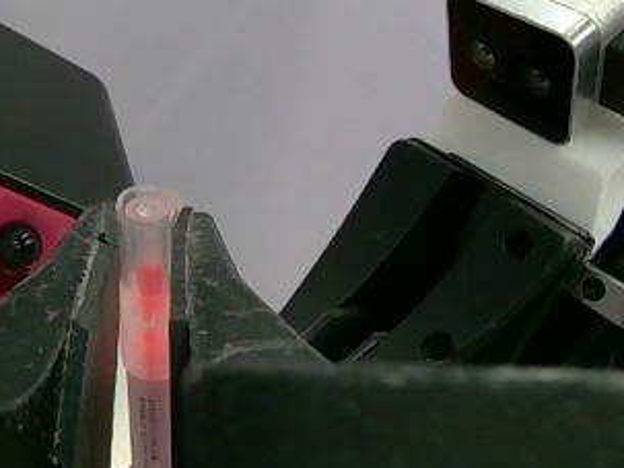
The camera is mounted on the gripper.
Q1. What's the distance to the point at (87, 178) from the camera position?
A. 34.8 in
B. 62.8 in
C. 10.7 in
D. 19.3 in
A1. D

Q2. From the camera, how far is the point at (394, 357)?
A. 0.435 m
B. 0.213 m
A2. B

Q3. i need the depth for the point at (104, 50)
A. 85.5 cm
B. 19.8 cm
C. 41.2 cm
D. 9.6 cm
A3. A

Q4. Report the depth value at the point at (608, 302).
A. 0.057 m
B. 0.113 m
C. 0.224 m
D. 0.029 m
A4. C

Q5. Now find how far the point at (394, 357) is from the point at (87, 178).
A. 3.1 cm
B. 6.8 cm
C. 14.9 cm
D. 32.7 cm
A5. D

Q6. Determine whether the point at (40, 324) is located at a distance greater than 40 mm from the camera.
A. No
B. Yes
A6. B

